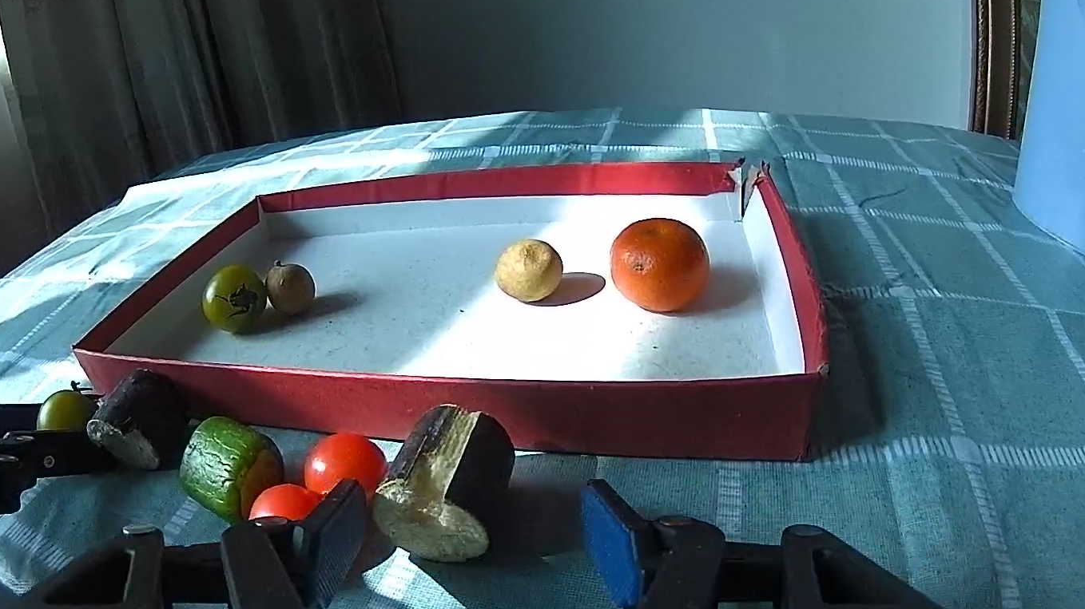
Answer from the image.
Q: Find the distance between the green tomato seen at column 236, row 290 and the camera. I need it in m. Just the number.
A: 0.28
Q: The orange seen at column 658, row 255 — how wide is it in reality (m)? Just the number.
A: 0.04
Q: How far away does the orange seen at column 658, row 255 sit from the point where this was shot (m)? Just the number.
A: 0.24
